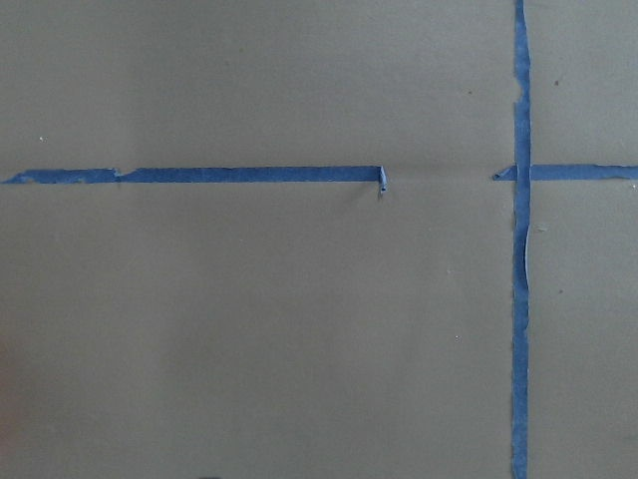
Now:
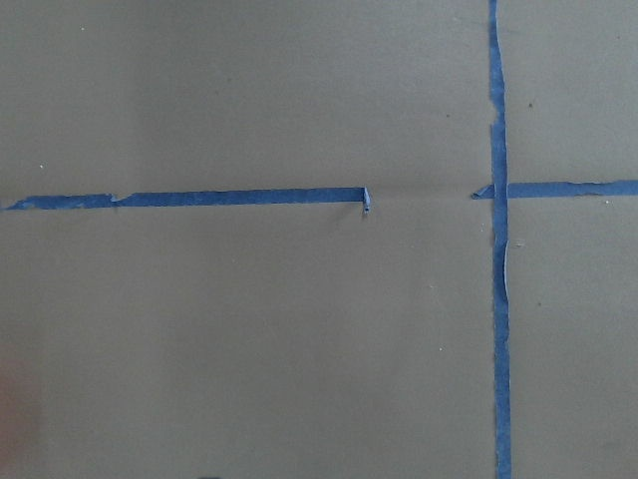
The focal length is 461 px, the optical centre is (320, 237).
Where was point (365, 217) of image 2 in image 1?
[381, 197]
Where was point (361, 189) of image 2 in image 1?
[377, 167]
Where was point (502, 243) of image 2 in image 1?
[524, 228]
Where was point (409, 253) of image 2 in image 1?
[426, 236]
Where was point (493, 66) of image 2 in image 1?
[519, 41]
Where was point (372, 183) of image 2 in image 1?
[388, 161]
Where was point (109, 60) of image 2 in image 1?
[113, 27]
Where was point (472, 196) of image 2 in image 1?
[493, 177]
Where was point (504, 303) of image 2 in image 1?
[525, 290]
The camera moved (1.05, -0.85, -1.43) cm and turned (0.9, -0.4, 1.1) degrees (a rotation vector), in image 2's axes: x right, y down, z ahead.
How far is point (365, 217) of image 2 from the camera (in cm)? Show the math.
Same point in image 1: (381, 197)
Lens distortion: small
Without the rotation = (381, 197) rotated by (-0.9, 0.4, -1.1) degrees = (383, 203)
Parallax in x = 383 - 365 = 18 px
Pixels from centre = 383 - 320 = 63 px
Depth = (focal length * move right - pixels from centre * move ahead) / parallax = (461 * 1.05 - 63 * (-1.43)) / 18 = (484.05 - (-90.09)) / 18 = 574.14 / 18 = 31.9 cm
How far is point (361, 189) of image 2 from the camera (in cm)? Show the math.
Same point in image 1: (377, 167)
Lens distortion: small
Without the rotation = (377, 167) rotated by (-0.9, 0.4, -1.1) degrees = (379, 173)
Parallax in x = 379 - 361 = 18 px
Pixels from centre = 379 - 320 = 59 px
Depth = (focal length * move right - pixels from centre * move ahead) / parallax = (461 * 1.05 - 59 * (-1.43)) / 18 = (484.05 - (-84.37)) / 18 = 568.42 / 18 = 31.6 cm
